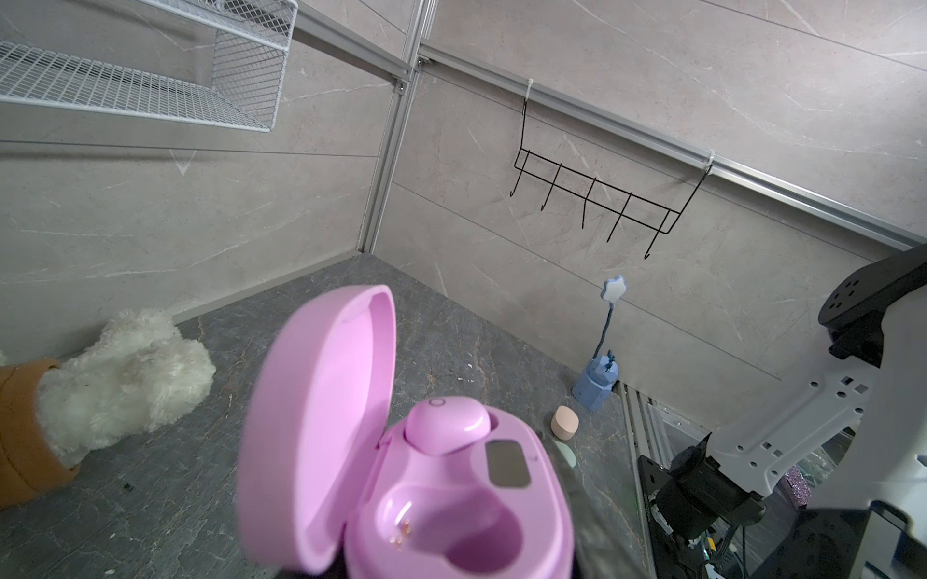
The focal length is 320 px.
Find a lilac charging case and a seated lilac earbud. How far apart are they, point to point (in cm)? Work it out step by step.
Lilac charging case: at (429, 511), depth ≈ 6.2 cm
Seated lilac earbud: at (445, 423), depth ≈ 7.8 cm
Gap across the image ≈ 1.0 cm
Depth gap = 7.8 - 6.2 = 1.6 cm
Straight-line distance = √(gap across the image² + depth gap²) = √(1.0² + 1.6²) = 1.9 cm
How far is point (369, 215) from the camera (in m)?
0.866
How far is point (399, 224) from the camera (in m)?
0.879
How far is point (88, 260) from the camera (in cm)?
37.4
